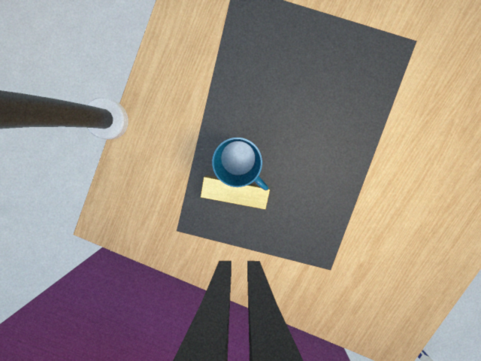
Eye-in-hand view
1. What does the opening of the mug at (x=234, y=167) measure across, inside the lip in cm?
8.5 cm
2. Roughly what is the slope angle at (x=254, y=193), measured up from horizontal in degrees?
0 degrees
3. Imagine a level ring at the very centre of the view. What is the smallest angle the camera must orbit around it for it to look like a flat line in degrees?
80 degrees
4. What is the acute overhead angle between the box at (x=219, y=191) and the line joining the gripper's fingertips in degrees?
10 degrees
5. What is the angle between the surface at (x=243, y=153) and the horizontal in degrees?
0 degrees
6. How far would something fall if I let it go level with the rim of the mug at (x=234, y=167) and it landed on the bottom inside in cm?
11.7 cm
